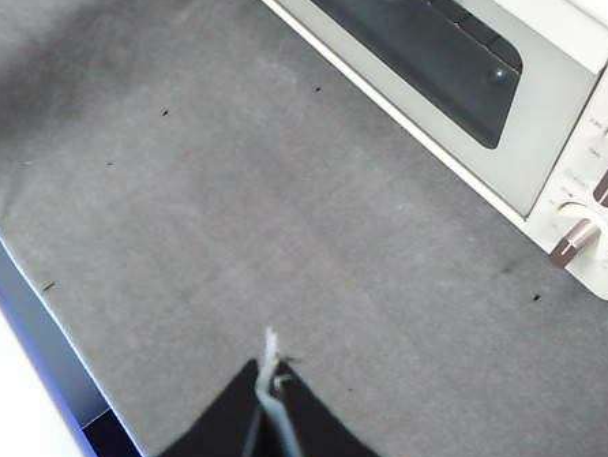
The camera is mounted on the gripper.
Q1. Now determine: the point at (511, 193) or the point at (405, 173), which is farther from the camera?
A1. point at (405, 173)

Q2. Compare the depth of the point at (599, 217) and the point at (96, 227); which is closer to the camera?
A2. point at (599, 217)

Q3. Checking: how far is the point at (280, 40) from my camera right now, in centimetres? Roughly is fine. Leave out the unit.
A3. 50

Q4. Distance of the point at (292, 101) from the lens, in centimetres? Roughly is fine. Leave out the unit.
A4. 47

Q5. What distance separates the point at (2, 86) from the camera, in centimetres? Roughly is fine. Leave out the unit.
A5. 50

